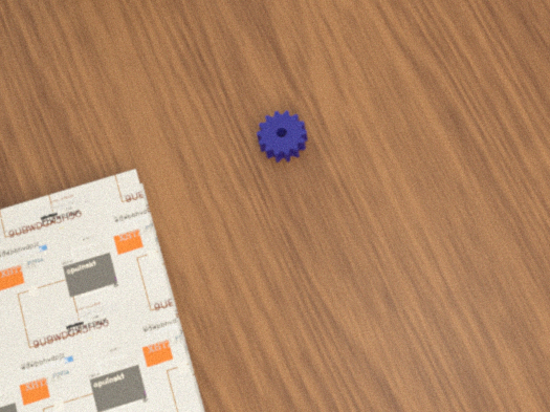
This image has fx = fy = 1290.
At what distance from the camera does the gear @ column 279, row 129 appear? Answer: 801 mm from the camera.
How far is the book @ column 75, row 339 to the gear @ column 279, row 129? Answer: Around 180 mm, point to point.
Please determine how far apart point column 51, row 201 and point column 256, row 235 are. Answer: Around 125 mm.
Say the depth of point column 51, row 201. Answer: Estimated at 783 mm.
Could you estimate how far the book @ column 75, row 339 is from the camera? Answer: The book @ column 75, row 339 sits about 745 mm away.
